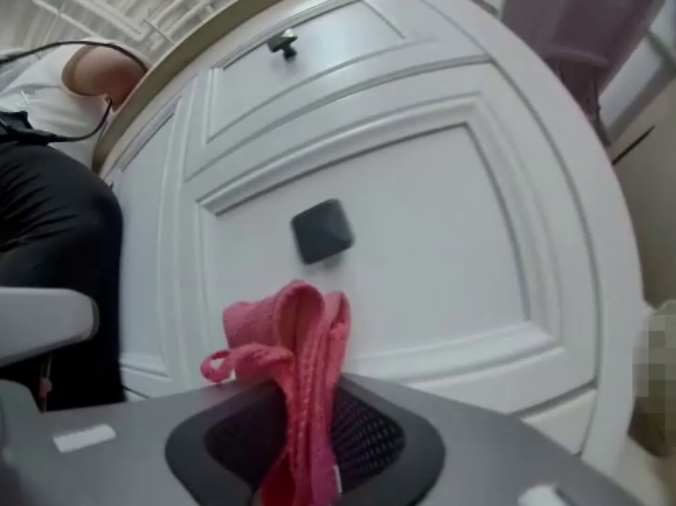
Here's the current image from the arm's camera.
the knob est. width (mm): 30
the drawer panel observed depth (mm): 102
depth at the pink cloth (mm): 87
